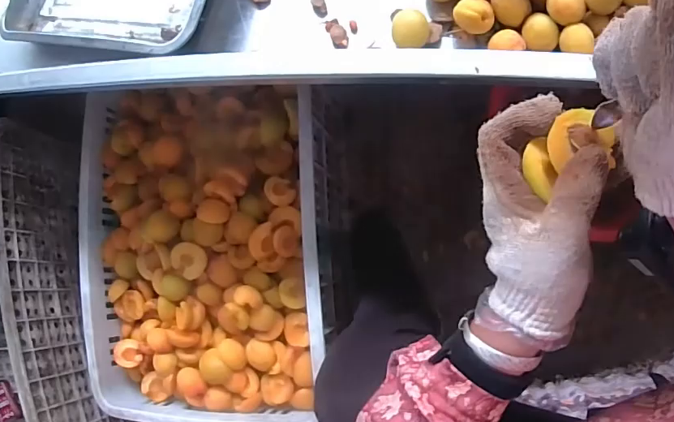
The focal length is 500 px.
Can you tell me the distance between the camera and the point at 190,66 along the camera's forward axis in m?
0.444

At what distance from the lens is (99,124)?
0.678 metres

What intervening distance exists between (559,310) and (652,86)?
0.469ft

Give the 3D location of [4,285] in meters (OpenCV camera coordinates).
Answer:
(-0.478, 0.118, 0.589)

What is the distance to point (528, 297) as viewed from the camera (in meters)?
0.272

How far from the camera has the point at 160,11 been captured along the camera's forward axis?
19.97 inches

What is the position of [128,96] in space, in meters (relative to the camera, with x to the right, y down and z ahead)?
(-0.316, -0.160, 0.683)

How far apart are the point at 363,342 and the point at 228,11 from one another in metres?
0.370

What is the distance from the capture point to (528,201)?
0.275m

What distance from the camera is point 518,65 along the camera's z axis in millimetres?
391

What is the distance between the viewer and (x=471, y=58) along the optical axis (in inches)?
16.06

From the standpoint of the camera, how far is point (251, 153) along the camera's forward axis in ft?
2.167

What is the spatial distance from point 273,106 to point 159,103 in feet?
0.661

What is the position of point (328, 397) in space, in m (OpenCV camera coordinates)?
(-0.012, 0.166, 0.422)

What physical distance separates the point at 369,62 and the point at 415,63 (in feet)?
0.139

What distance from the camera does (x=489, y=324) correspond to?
0.293 m

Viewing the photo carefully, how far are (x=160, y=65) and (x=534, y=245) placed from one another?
14.63 inches
